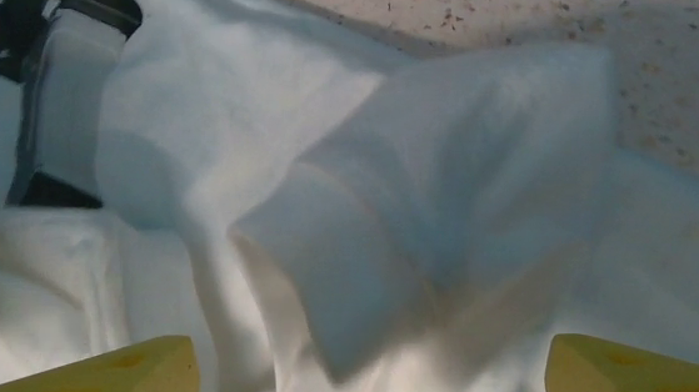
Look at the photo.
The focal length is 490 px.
Operator: Along the gripper's pointing direction, would the folded sleeve at <462, 185> lie beyond a 6.4 cm advance?
Robot: No
Operator: What up/down adjustment of the end effector, in its own frame, centers it on the folded sleeve at <462, 185>?
Robot: 1.6 cm up relative to the gripper axis.
Operator: Quick one: lateral offset from the jaws to the folded sleeve at <462, 185>?
Robot: Approximately 2.3 cm right.
